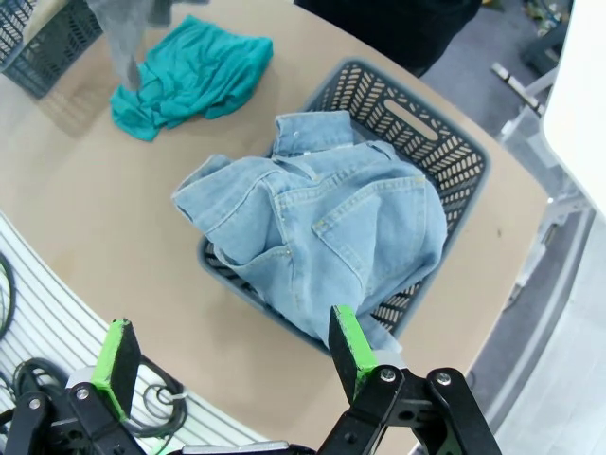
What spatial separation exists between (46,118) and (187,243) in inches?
13.90

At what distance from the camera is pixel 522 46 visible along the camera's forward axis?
5.324 ft

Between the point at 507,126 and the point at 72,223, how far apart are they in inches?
67.65

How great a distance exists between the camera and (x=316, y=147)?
37.0 cm

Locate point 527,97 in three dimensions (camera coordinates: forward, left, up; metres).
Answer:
(1.515, -1.245, 0.764)

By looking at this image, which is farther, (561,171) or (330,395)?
(561,171)

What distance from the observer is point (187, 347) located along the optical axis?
0.433m

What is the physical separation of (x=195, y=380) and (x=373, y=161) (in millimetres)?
363

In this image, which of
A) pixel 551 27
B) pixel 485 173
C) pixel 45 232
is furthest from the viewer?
pixel 551 27

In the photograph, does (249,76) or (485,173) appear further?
(249,76)

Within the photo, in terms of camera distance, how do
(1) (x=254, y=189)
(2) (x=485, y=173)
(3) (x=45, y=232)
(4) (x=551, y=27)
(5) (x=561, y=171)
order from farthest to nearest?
(4) (x=551, y=27), (5) (x=561, y=171), (3) (x=45, y=232), (2) (x=485, y=173), (1) (x=254, y=189)

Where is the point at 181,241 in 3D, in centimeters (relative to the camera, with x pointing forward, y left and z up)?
(45.0, 16.6, -0.8)

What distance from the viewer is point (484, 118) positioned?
59.27 inches

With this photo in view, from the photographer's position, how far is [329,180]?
32.9cm

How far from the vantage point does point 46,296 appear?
0.546 meters

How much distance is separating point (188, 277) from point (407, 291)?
0.281 meters

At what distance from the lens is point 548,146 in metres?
0.546

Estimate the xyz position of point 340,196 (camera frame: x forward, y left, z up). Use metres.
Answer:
(0.322, -0.035, 0.036)

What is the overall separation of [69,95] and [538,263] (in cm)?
188.9

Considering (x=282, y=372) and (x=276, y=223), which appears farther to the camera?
(x=282, y=372)

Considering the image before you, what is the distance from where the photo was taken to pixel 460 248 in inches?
18.95

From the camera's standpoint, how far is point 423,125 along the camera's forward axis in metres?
0.473

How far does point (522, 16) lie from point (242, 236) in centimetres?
257.6
